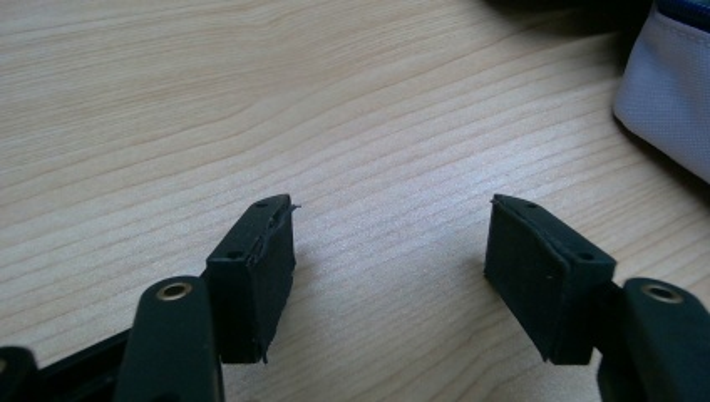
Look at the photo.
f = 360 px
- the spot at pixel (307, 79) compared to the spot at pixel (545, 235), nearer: The spot at pixel (545, 235).
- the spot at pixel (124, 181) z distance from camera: 12.2 cm.
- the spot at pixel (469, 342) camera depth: 9.6 cm.
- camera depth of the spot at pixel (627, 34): 16.2 cm.
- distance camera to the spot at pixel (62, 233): 11.2 cm.
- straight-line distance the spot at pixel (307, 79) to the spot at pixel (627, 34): 14.5 cm.
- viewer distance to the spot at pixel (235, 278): 6.4 cm.
